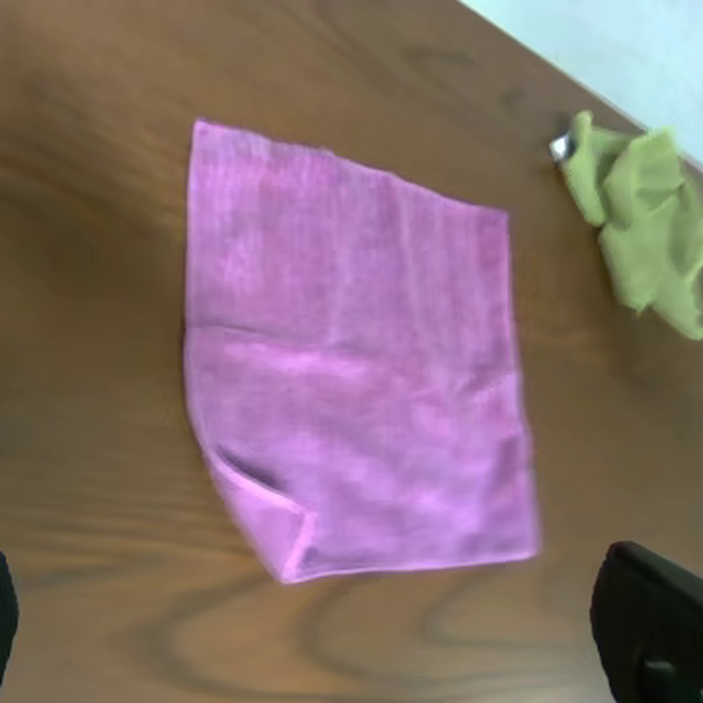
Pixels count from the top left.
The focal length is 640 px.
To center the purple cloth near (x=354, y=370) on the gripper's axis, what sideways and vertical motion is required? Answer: 4.2 centimeters right, 12.8 centimeters down
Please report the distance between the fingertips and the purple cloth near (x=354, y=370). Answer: 34.0 centimeters
